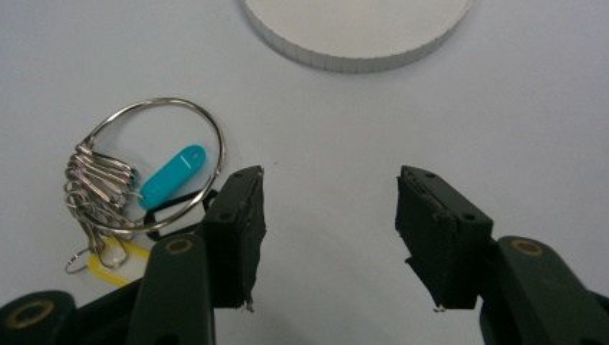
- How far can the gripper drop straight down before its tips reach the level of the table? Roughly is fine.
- 3 in
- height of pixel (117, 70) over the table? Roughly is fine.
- 0 in
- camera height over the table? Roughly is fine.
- 7 in
